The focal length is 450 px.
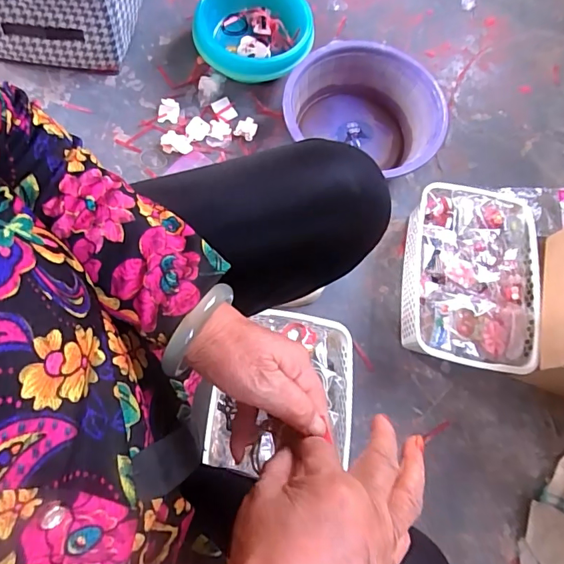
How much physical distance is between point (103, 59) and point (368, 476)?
2.979 ft

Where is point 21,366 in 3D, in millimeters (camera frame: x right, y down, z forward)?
(-113, 36, 188)

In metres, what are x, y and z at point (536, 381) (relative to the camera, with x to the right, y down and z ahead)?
(0.409, 0.157, 0.817)

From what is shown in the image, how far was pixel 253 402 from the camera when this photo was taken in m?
0.295

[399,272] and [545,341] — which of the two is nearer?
[545,341]

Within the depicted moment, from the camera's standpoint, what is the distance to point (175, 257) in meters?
0.315

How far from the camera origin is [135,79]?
896 millimetres

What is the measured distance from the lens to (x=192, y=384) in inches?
16.11

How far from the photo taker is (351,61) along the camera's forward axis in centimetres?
86.8

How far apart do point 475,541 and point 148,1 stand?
3.986 feet

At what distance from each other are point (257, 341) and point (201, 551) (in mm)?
174

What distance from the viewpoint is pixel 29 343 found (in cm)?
19.3

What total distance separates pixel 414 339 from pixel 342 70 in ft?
1.731

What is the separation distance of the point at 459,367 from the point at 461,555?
275 millimetres

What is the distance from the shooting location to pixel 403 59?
34.01 inches

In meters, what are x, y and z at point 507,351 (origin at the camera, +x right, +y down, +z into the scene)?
(0.341, 0.102, 0.759)

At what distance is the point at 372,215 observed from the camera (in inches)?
15.16

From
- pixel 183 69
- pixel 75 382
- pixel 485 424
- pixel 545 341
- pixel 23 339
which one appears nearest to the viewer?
pixel 23 339

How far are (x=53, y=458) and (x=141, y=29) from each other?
3.164ft

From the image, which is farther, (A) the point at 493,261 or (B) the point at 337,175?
(A) the point at 493,261

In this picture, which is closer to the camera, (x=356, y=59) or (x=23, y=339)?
(x=23, y=339)

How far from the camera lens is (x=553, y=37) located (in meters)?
1.049

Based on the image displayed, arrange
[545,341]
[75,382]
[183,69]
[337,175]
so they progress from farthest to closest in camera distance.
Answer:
1. [183,69]
2. [545,341]
3. [337,175]
4. [75,382]
